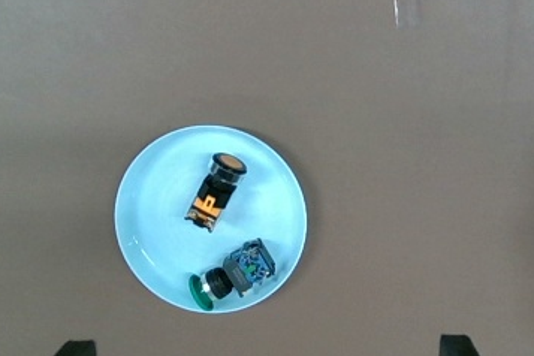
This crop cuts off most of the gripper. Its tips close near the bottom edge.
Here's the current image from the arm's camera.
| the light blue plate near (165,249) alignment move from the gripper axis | left: 13 centimetres, then down: 9 centimetres |
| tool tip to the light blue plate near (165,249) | 44 centimetres |
